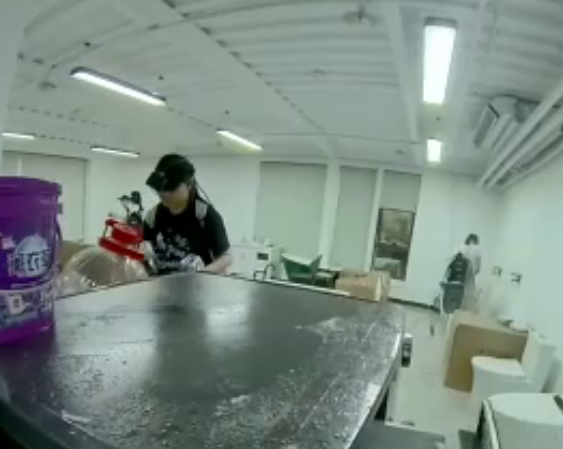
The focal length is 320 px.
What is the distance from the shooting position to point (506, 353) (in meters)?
2.212

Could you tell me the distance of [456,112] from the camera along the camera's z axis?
3454 mm

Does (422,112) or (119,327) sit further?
(422,112)

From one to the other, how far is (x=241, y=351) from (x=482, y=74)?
3.331 m

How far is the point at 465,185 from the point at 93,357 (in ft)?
16.779

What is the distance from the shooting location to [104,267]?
0.801 meters

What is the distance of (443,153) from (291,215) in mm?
2488

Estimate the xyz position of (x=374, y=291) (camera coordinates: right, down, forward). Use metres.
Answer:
(1.390, 0.962, 4.730)

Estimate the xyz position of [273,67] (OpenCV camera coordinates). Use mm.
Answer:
(-121, -1655, 3603)

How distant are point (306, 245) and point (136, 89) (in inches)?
121.98

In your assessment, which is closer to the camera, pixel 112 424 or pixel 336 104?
pixel 112 424

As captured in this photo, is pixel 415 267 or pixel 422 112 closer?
pixel 422 112

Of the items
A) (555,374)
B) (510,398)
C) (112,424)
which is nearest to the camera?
(112,424)

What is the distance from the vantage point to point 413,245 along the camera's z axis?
15.279ft

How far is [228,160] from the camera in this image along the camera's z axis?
571.7 cm

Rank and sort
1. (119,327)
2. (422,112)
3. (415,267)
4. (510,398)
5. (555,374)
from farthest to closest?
(415,267) > (422,112) > (555,374) > (510,398) > (119,327)

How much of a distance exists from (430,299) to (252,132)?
3.843 metres

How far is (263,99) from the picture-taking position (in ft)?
14.873

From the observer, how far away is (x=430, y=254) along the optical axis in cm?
453.7

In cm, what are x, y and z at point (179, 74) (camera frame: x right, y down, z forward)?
(-117.7, -173.7, 392.2)

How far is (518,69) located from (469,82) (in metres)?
0.484

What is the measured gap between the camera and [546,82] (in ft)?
7.813

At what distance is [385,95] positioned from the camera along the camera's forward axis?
3752mm
